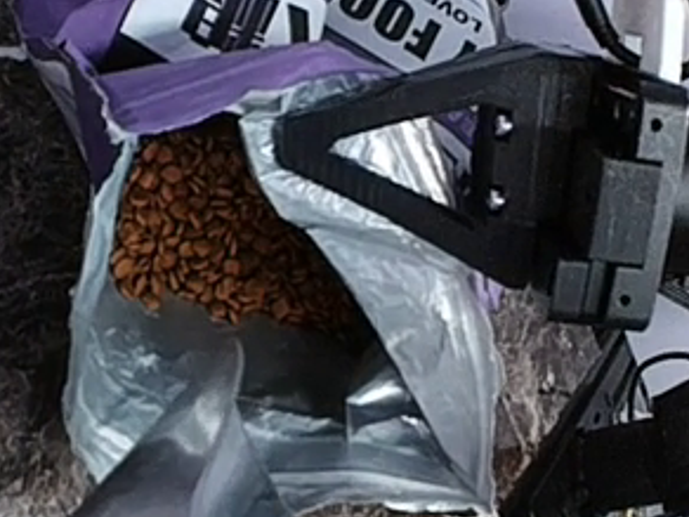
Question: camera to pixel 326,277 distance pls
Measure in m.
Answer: 0.354 m

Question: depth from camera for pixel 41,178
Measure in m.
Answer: 0.301 m

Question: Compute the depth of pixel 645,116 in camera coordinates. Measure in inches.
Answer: 7.3 in

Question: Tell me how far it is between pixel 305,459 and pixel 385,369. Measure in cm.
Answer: 5.4 cm

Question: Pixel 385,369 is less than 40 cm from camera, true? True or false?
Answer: true

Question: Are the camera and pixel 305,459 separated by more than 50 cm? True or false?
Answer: false

